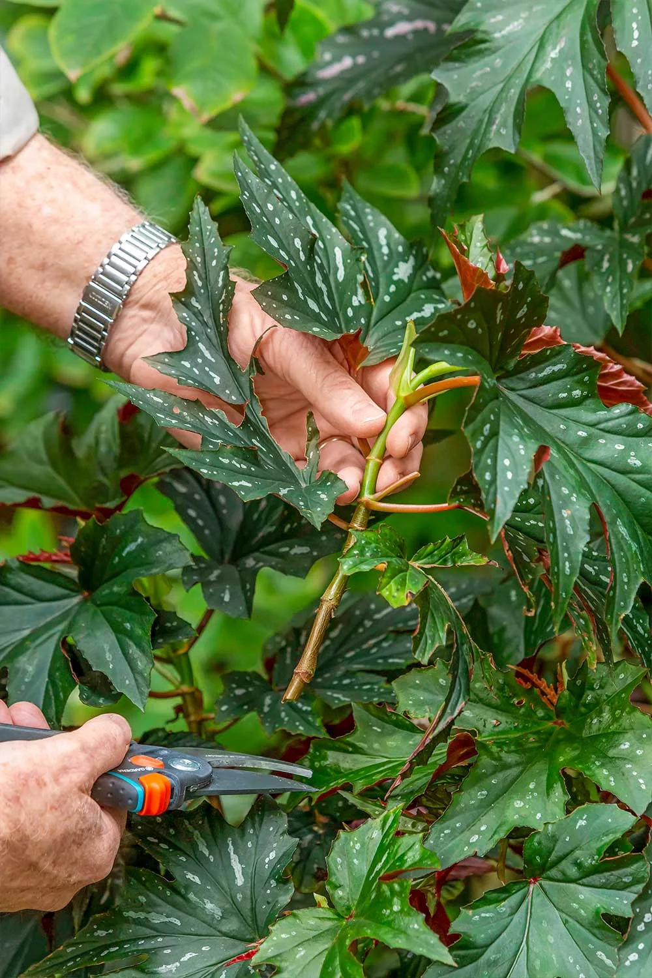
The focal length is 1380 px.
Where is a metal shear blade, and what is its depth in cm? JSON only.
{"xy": [244, 761], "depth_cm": 57.0}
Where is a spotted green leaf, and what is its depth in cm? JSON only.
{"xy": [218, 432], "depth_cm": 56.4}
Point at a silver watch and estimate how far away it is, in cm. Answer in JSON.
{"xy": [113, 287], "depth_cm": 69.0}
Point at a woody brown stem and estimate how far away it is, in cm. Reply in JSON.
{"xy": [323, 616], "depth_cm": 56.4}
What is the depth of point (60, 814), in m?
0.52
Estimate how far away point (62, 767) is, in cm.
52.4
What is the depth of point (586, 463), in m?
0.52
